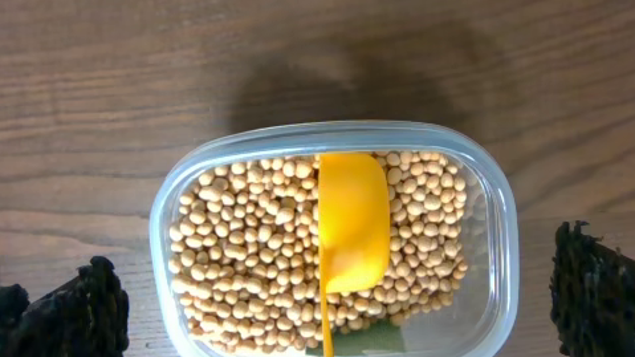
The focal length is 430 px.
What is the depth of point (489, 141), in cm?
25.2
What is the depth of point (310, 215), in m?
0.20
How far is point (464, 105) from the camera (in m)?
0.25
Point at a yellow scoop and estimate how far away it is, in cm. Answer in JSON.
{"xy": [354, 185], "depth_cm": 19.5}
